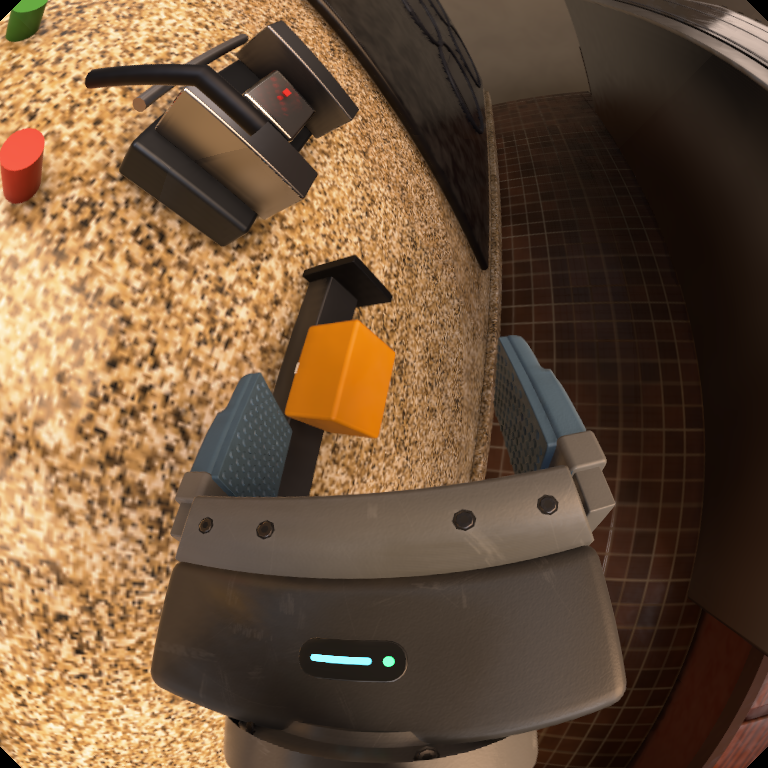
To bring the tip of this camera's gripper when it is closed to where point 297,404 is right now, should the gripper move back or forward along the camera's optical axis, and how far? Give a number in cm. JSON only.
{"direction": "forward", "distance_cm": 7.6}

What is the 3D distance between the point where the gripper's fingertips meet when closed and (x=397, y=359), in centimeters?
27.1

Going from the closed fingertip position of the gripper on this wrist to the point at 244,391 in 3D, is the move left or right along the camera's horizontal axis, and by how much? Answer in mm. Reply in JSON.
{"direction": "left", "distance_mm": 53}

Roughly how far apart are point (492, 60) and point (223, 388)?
3288 millimetres

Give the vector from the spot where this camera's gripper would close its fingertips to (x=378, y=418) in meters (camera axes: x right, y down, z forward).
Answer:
(-0.003, 0.022, 0.096)

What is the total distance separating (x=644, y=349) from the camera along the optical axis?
63.3 cm

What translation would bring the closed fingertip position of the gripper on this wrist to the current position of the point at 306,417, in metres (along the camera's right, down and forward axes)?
(-0.049, 0.019, 0.070)

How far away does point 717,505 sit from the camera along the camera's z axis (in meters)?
0.324

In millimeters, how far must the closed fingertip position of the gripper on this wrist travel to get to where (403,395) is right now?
283

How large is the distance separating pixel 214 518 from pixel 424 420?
0.415m

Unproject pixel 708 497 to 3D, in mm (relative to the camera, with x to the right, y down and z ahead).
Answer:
(648, 226, 367)

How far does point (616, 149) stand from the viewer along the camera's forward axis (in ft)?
2.736

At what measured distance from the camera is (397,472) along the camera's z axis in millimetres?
403

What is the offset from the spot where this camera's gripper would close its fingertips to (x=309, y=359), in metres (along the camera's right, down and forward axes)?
(-0.051, -0.019, 0.086)

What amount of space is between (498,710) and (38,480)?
21.0cm

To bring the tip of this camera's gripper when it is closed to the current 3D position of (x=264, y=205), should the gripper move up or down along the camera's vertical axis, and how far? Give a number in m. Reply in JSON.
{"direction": "up", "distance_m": 0.114}

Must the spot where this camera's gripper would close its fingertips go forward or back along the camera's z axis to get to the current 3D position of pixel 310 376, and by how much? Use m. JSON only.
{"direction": "forward", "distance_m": 0.079}

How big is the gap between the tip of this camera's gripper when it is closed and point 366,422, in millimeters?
88

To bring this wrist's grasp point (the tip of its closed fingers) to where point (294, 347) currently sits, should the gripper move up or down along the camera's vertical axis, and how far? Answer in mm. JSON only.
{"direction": "up", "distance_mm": 31}

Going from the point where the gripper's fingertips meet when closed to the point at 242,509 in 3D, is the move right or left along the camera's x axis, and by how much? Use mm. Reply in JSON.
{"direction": "left", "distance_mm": 34}
